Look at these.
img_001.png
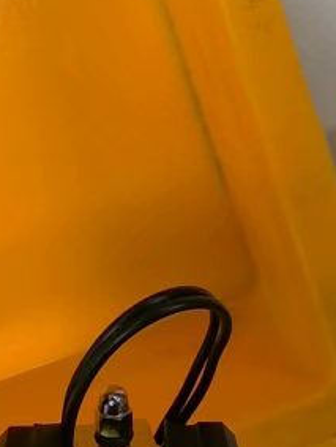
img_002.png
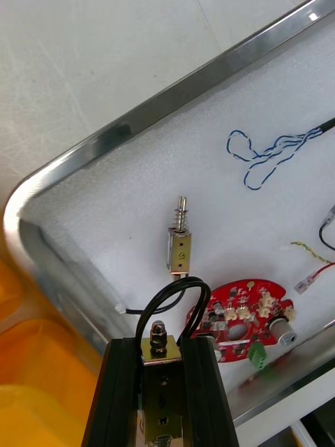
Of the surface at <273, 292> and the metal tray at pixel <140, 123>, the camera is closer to the metal tray at pixel <140, 123>.
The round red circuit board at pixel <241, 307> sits 21.3 cm from the camera.
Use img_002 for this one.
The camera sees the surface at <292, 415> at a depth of 28.4 cm.
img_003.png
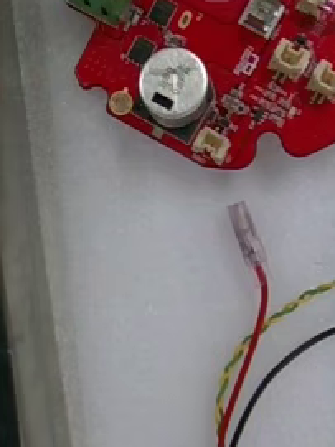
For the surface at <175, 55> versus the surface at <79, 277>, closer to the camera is the surface at <175, 55>.
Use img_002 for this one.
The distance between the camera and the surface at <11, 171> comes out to 17.1 cm.
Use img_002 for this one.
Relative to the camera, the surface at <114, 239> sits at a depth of 19.3 cm.
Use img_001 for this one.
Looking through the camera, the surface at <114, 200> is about 23.3 cm away.
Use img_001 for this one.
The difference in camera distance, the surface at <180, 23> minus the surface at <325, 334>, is 2.8 cm.
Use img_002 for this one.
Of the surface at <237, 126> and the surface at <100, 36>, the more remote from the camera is the surface at <237, 126>.
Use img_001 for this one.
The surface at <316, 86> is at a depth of 23.0 cm.
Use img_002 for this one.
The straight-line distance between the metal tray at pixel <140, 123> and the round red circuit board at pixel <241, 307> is 15.6 cm.
